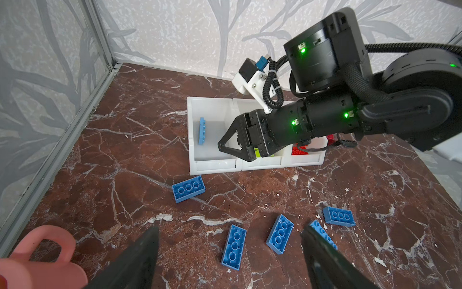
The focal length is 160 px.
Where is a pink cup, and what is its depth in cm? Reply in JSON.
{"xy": [58, 271], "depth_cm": 21.4}
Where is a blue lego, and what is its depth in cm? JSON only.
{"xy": [190, 188], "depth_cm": 35.5}
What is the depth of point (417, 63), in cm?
14.5
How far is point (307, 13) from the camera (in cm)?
51.3
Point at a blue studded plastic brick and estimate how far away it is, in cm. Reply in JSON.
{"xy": [231, 257], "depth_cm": 29.8}
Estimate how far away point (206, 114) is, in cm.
46.0
